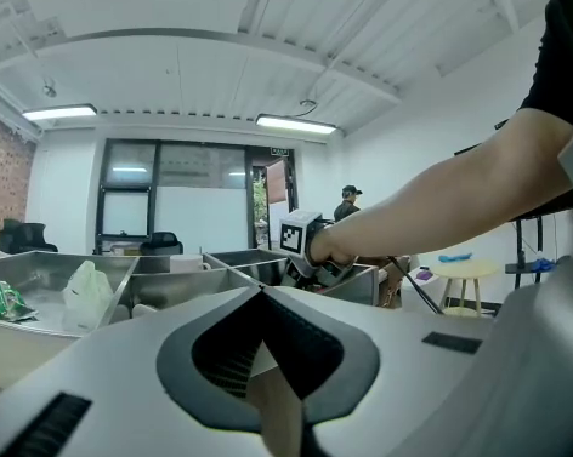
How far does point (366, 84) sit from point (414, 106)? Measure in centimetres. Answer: 87.5 centimetres
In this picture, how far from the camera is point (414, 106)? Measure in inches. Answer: 81.9 inches
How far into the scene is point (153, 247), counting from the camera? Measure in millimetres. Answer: 1710 millimetres
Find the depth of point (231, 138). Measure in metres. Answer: 2.922 metres
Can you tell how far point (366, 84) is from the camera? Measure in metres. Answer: 1.902 metres
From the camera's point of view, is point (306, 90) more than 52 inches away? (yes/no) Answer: Yes
